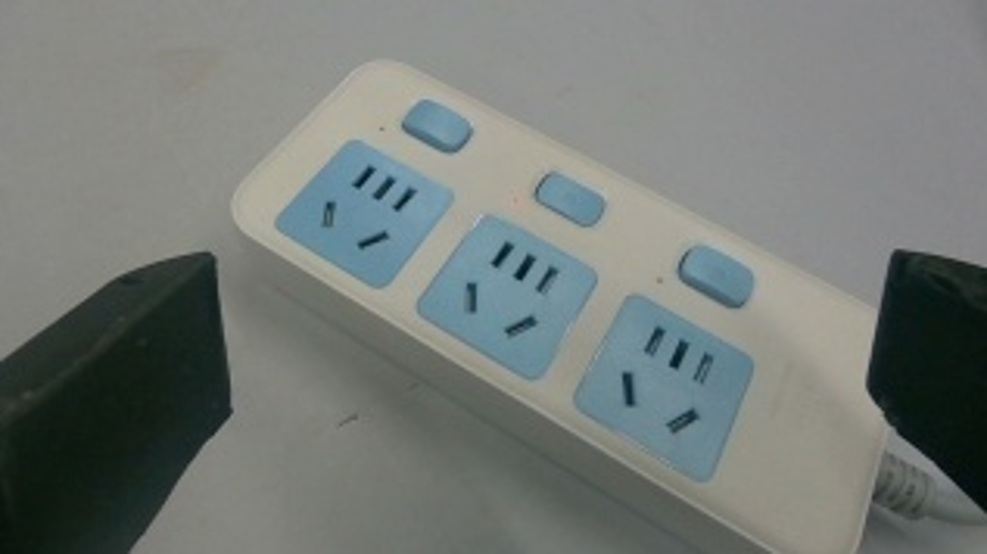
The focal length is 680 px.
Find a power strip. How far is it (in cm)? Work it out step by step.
Pixel: (602, 319)
Endpoints: (279, 148), (872, 478)
Span in the image = √((872 − 279)² + (478 − 148)²) = 679 px
Actual span ≈ 16.2 cm
Distance = focal length × actual span / span in the image = 680 × 16.2 / 679 = 16.2 cm
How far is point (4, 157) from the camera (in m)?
0.20
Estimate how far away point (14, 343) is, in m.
0.17
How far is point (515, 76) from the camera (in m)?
0.24
